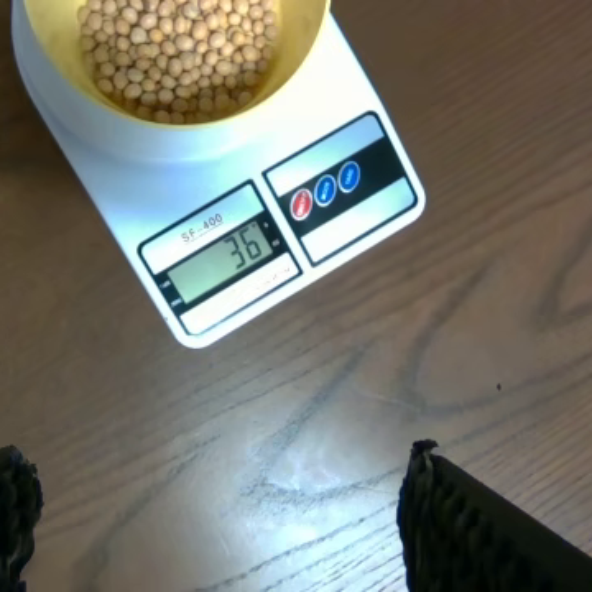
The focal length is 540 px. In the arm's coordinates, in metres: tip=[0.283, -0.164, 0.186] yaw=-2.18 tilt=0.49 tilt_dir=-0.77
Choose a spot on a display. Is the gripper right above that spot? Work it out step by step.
Display: pixel (240, 249)
Going straight down, the gripper lands at: (191, 368)
Offset right in the picture ≈ 0.024 m
Offset up in the picture ≈ 0.063 m
Picture right, in the arm's axes = (cos(yaw), sin(yaw)) = (cos(-2.18), sin(-2.18)) = (-0.572, -0.820)
Picture up, in the arm's axes = (-sin(yaw), cos(yaw)) = (0.820, -0.572)
Move = offset right * picture right + offset up * picture up = 0.024 * (-0.572, -0.820) + 0.063 * (0.820, -0.572) = (0.038, -0.056) m
New position = tip + move = (0.283, -0.164) + (0.038, -0.056) = (0.321, -0.220) m
Distance to move = sqrt(0.038^2 + (-0.056)^2) = 0.068 m
Lined up (within 0.02 m)? 0.068 >= 0.02, so no
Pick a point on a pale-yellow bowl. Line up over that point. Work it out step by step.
Pale-yellow bowl: pixel (64, 33)
Going straight down, the gripper lands at: (191, 368)
Offset right in the picture ≈ -0.056 m
Offset up in the picture ≈ 0.149 m
Picture right, in the arm's axes = (cos(yaw), sin(yaw)) = (cos(-2.18), sin(-2.18)) = (-0.572, -0.820)
Picture up, in the arm's axes = (-sin(yaw), cos(yaw)) = (0.820, -0.572)
Move = offset right * picture right + offset up * picture up = -0.056 * (-0.572, -0.820) + 0.149 * (0.820, -0.572) = (0.154, -0.039) m
New position = tip + move = (0.283, -0.164) + (0.154, -0.039) = (0.437, -0.203) m
Distance to move = sqrt(0.154^2 + (-0.039)^2) = 0.159 m
Already lined up (within 0.02 m)? 0.159 >= 0.02, so no
